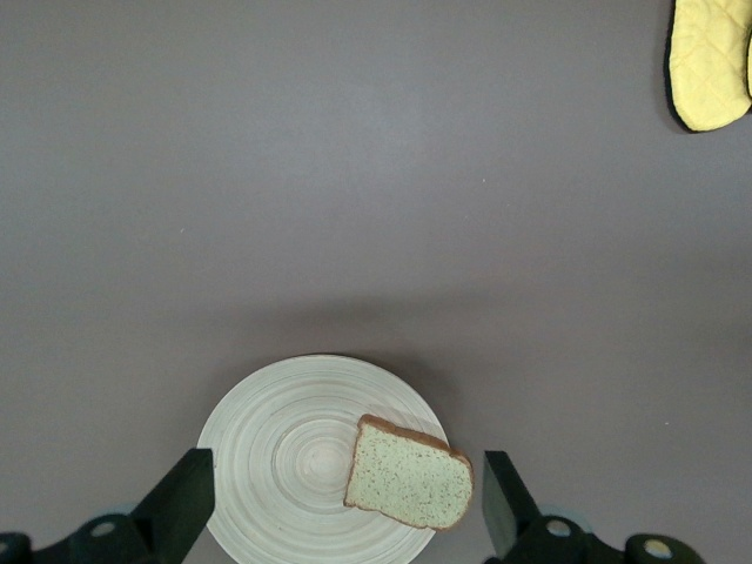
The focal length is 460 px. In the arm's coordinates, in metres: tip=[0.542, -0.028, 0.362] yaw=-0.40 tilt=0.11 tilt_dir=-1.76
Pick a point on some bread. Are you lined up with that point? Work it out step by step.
Bread: at (408, 476)
Spot straight below the gripper: (363, 277)
Offset right in the image ≈ 0.047 m
Offset up in the image ≈ -0.223 m
Image right, in the arm's axes = (cos(yaw), sin(yaw)) = (cos(-0.40), sin(-0.40)) = (0.921, -0.389)
Image up, in the arm's axes = (-sin(yaw), cos(yaw)) = (0.389, 0.921)
Move = offset right · image right + offset up · image up = 0.047 · (0.921, -0.389) + (-0.223) · (0.389, 0.921) = (-0.043, -0.224) m
Target = tip + move = (0.542, -0.028) + (-0.043, -0.224) = (0.499, -0.252) m
Length of the move = √((-0.043)² + (-0.224)²) = 0.228 m
Lined up (within 0.02 m)? 0.228 ≥ 0.02, so no
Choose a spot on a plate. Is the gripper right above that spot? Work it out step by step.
Plate: at (280, 434)
Spot straight below the gripper: (363, 277)
Offset right in the image ≈ -0.103 m
Offset up in the image ≈ -0.185 m
Image right, in the arm's axes = (cos(yaw), sin(yaw)) = (cos(-0.40), sin(-0.40)) = (0.921, -0.389)
Image up, in the arm's axes = (-sin(yaw), cos(yaw)) = (0.389, 0.921)
Move = offset right · image right + offset up · image up = -0.103 · (0.921, -0.389) + (-0.185) · (0.389, 0.921) = (-0.167, -0.130) m
Target = tip + move = (0.542, -0.028) + (-0.167, -0.130) = (0.375, -0.158) m
Length of the move = √((-0.167)² + (-0.130)²) = 0.212 m
Lined up (within 0.02 m)? 0.212 ≥ 0.02, so no
